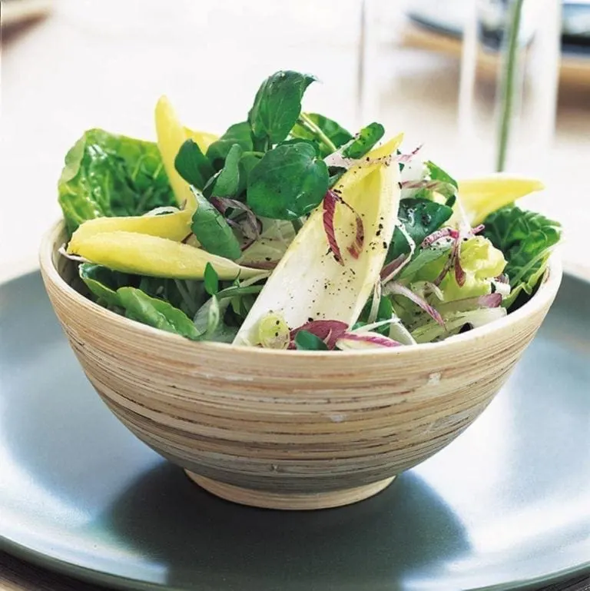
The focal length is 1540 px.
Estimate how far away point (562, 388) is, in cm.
56.5
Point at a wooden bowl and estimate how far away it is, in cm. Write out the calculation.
Location: (286, 400)
Opposite edges: (91, 380), (478, 411)
Span in pixels = sqrt((478 - 91)^2 + (411 - 380)^2) = 388 px
Real span ≈ 11.1 cm
Distance from the camera = focal length * real span / span in pixels = 1540 * 11.1 / 388 = 44.1 cm
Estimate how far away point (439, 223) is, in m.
0.485
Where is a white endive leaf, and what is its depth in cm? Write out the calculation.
Location: (318, 263)
Opposite edges: (255, 343), (399, 136)
Span in pixels = sqrt((399 - 255)^2 + (343 - 136)^2) = 252 px
Real span ≈ 7.6 cm
Distance from the camera = focal length * real span / span in pixels = 1540 * 7.6 / 252 = 46.4 cm
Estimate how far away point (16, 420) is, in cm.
53.4
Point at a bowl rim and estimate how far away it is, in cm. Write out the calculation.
Location: (408, 350)
Opposite edges: (43, 273), (542, 307)
Span in pixels = sqrt((542 - 43)^2 + (307 - 273)^2) = 500 px
Real span ≈ 14.9 cm
Distance from the camera = focal length * real span / span in pixels = 1540 * 14.9 / 500 = 45.9 cm
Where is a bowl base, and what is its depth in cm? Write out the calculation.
Location: (289, 496)
Opposite edges: (187, 475), (386, 487)
Span in pixels = sqrt((386 - 187)^2 + (487 - 475)^2) = 199 px
Real span ≈ 6.2 cm
Distance from the camera = focal length * real span / span in pixels = 1540 * 6.2 / 199 = 48.0 cm
